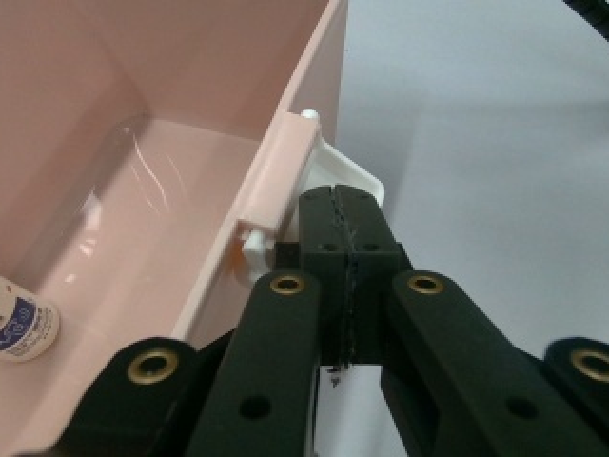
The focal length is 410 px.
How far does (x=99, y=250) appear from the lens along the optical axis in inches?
8.90

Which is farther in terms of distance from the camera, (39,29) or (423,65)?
(423,65)

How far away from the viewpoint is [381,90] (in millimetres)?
283

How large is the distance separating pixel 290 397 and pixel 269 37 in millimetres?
182

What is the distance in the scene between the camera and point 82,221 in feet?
0.769

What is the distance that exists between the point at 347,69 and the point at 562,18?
0.181 m

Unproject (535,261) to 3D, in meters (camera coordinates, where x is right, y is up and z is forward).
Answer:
(0.124, -0.018, 0.220)

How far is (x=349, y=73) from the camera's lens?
0.291 m

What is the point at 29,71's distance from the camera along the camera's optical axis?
204 mm

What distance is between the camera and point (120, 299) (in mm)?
212

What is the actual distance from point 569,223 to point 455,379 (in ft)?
0.724

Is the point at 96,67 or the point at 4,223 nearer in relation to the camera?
the point at 4,223

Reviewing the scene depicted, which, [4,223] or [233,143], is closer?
[4,223]

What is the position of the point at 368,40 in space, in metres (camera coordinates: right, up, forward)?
(0.048, 0.141, 0.309)

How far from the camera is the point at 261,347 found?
0.061m

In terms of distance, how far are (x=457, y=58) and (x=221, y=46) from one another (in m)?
0.181

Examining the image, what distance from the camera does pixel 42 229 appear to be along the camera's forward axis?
0.231m

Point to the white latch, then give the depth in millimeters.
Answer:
(358, 178), 108 millimeters
